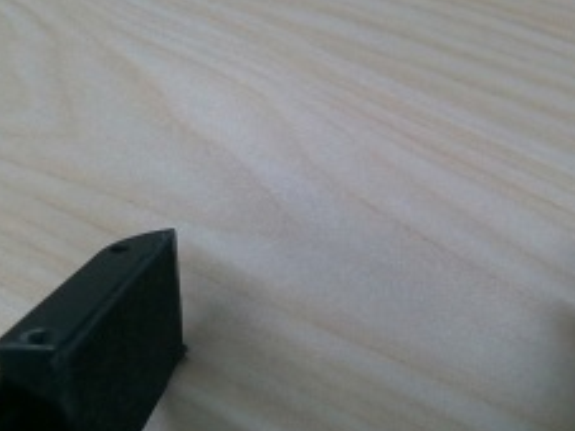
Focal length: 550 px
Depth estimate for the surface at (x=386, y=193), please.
12 centimetres
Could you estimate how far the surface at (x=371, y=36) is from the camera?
14 centimetres
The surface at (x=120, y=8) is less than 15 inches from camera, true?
yes
